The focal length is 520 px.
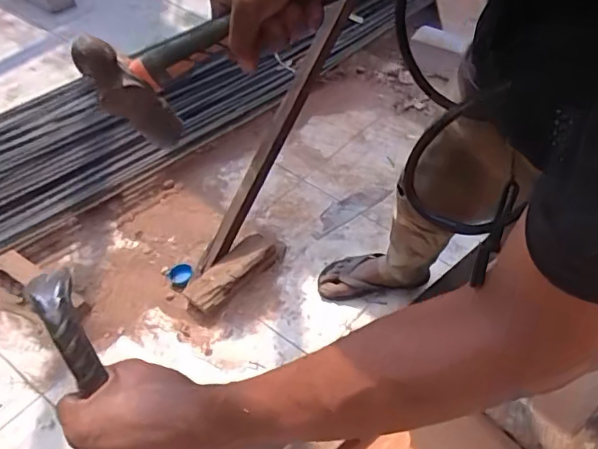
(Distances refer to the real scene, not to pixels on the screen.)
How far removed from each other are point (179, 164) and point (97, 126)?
0.790ft

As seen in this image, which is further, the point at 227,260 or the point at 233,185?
the point at 233,185

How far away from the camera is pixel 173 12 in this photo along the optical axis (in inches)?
84.93

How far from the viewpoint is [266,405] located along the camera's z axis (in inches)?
13.00

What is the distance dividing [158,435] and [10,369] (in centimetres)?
94.6

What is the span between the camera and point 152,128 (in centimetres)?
53.7

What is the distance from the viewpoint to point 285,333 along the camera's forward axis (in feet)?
3.798

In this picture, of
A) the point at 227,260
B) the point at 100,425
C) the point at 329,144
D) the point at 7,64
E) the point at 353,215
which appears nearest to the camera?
the point at 100,425

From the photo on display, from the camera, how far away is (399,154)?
150.5 cm

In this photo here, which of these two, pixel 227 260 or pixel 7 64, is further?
pixel 7 64

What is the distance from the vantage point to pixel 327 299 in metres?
1.196

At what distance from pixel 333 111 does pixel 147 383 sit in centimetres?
134.1

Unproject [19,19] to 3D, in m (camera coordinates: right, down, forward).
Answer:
(-0.990, -0.729, 2.209)

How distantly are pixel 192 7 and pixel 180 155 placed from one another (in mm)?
900

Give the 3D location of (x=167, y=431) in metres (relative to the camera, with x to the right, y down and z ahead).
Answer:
(-0.091, 0.148, 0.373)

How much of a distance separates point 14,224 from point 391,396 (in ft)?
4.314

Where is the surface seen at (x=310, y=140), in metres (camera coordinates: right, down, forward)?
(0.048, -0.242, 1.581)

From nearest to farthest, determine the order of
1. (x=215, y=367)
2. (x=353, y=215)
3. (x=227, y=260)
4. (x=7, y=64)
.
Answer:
(x=215, y=367) → (x=227, y=260) → (x=353, y=215) → (x=7, y=64)

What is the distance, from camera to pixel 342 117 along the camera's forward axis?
1.627 meters

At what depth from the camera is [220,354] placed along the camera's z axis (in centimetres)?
114.5

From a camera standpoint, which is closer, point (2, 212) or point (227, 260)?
point (227, 260)

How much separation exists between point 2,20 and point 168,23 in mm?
605

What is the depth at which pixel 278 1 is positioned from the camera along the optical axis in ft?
1.495
